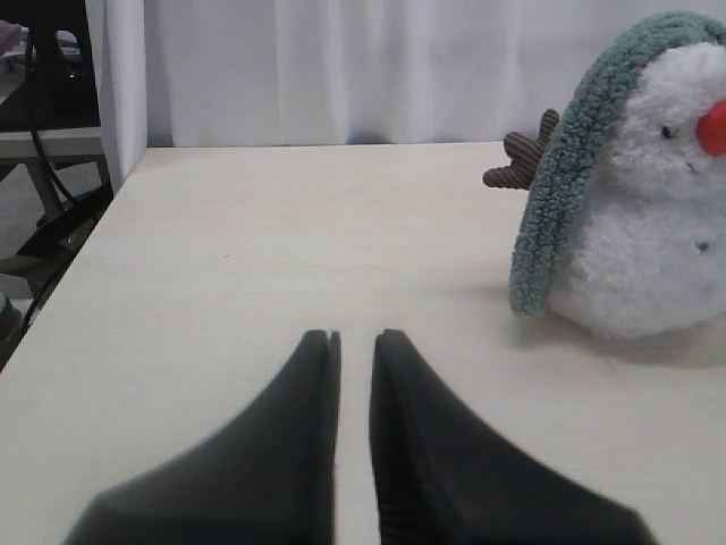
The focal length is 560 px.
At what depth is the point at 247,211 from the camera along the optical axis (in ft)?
1.81

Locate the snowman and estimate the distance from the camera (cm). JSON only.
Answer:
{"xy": [647, 261], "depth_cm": 33.9}

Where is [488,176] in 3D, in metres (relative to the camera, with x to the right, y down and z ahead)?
(0.089, -0.049, 0.389)

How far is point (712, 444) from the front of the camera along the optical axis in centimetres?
32.4

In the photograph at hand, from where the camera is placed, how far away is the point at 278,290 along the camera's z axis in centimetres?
44.8

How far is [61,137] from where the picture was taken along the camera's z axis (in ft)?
2.48

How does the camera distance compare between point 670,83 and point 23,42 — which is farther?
point 23,42

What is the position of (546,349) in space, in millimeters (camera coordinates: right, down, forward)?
(129, 71, 390)

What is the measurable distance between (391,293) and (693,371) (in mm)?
212

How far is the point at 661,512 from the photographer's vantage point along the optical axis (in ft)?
0.95

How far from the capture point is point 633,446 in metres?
0.32

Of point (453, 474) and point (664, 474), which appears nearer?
point (453, 474)

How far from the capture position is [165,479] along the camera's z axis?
0.06m

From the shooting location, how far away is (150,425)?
1.115ft

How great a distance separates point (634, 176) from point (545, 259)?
0.07m

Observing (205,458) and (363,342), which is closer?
(205,458)

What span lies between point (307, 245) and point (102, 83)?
313 millimetres

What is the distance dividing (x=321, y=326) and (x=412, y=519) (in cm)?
34.9
